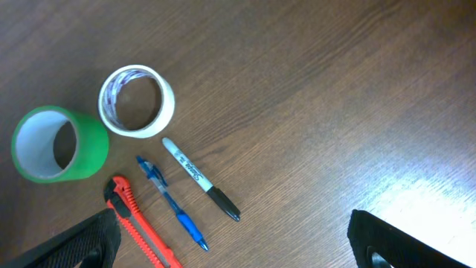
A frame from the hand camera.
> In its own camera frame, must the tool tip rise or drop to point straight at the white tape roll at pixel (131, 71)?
Up
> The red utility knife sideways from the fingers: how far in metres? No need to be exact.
Left by 0.15 meters
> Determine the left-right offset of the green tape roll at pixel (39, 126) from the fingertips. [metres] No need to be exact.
Left by 0.25 meters
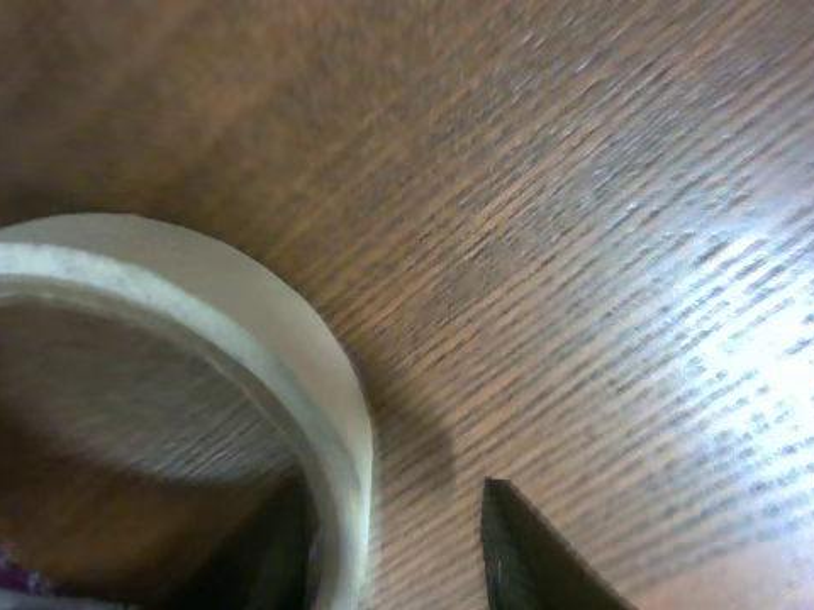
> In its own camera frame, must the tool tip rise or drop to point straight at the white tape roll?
Up
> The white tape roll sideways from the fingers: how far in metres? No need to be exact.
Left by 0.04 meters
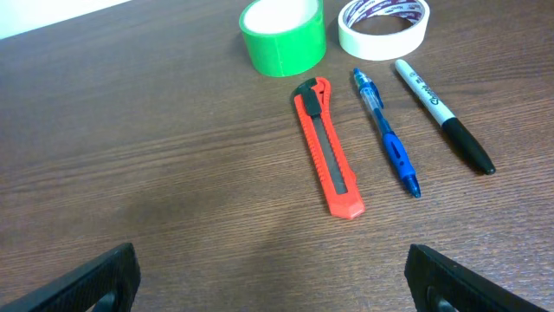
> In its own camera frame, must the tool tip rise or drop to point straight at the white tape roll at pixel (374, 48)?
Up
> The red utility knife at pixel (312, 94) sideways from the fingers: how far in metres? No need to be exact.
Right by 0.04 meters
